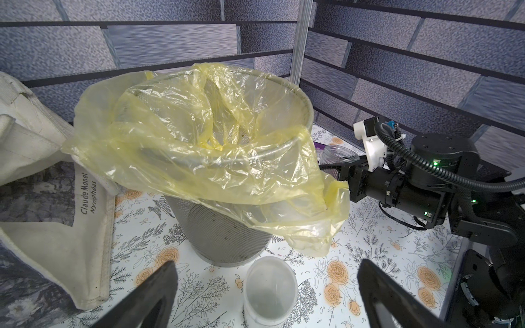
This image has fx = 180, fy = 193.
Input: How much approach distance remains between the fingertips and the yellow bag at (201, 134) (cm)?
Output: 21.5 centimeters.
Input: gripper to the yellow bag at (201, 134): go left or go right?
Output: Left.
